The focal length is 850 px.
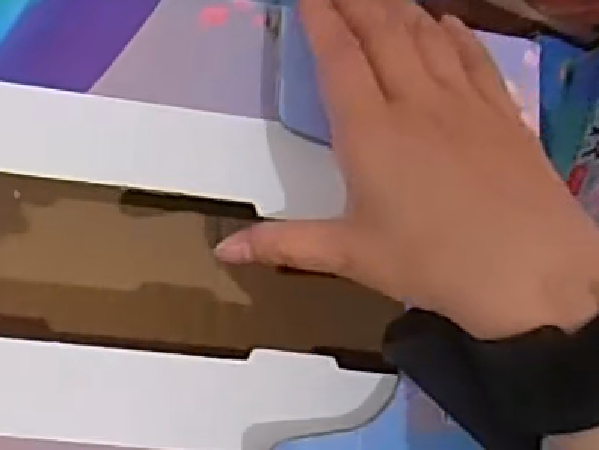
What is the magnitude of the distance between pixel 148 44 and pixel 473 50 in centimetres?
13.6

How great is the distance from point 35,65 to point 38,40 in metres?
0.011

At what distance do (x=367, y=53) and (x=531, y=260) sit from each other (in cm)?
10.7

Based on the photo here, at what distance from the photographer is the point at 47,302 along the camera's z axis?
0.405 m

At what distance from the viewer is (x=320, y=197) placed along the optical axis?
0.368m

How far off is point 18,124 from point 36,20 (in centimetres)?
4.6

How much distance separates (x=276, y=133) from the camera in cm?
37.4

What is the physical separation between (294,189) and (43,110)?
4.45 inches

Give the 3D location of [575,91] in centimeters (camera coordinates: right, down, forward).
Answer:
(16.1, -8.1, 56.6)

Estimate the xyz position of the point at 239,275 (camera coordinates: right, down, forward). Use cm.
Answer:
(-3.3, 2.6, 44.1)

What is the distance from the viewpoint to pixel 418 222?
322mm

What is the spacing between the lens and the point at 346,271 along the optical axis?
340 millimetres

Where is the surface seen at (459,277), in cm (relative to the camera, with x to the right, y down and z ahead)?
(5.3, 1.8, 31.5)

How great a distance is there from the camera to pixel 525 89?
0.422 metres

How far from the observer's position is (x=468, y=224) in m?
0.313

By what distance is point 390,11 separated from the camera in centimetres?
37.5

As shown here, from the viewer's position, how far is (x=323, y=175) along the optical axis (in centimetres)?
36.9
